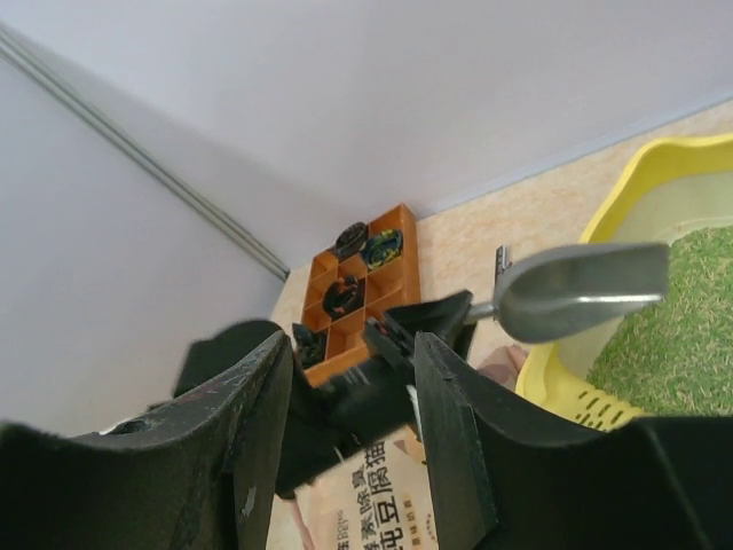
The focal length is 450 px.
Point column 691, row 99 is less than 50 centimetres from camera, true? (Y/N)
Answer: N
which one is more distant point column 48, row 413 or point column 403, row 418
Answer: point column 48, row 413
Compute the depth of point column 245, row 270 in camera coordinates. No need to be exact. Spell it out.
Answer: one hundred twenty centimetres
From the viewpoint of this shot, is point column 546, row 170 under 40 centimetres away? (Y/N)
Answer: N
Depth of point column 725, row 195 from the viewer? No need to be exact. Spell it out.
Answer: forty-nine centimetres
